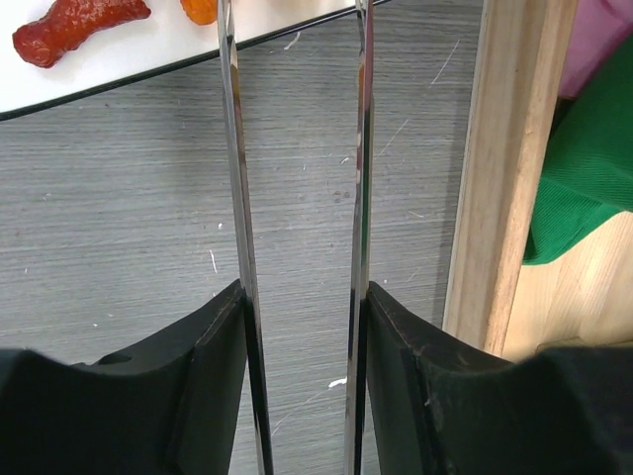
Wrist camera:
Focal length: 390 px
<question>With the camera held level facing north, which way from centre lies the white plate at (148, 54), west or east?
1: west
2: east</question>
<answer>1</answer>
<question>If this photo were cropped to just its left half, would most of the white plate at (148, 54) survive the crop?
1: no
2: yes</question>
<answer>2</answer>
